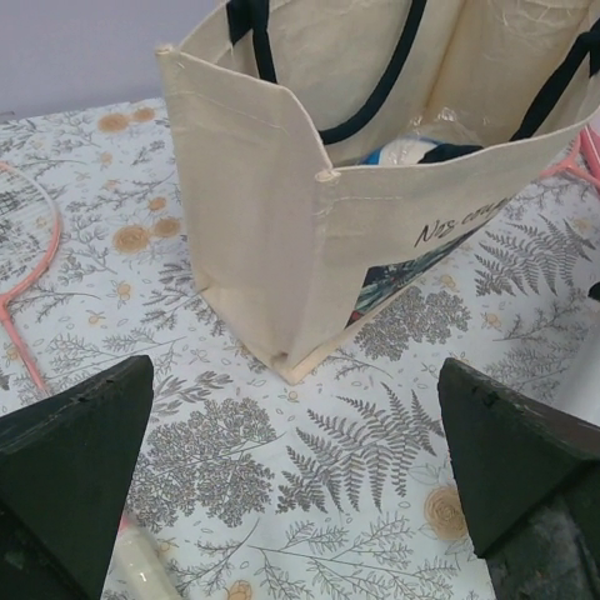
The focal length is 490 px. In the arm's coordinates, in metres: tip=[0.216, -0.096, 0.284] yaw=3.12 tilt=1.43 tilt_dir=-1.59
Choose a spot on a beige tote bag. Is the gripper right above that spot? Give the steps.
Beige tote bag: pixel (310, 238)
Spot straight below the gripper: (294, 517)
Error right in the image ≈ 0.008 m
Error up in the image ≈ 0.114 m
Image right, in the arm's axes = (cos(yaw), sin(yaw)) = (cos(3.12), sin(3.12)) = (-1.000, 0.022)
Image up, in the arm's axes = (-sin(yaw), cos(yaw)) = (-0.022, -1.000)
Move = error right × image right + error up × image up = 0.008 × (-1.000, 0.022) + 0.114 × (-0.022, -1.000) = (-0.011, -0.114) m
New position = tip + move = (0.216, -0.096) + (-0.011, -0.114) = (0.205, -0.210) m
Length of the move = √((-0.011)² + (-0.114)²) = 0.115 m
Lined up (within 0.02 m)? 0.115 ≥ 0.02, so no
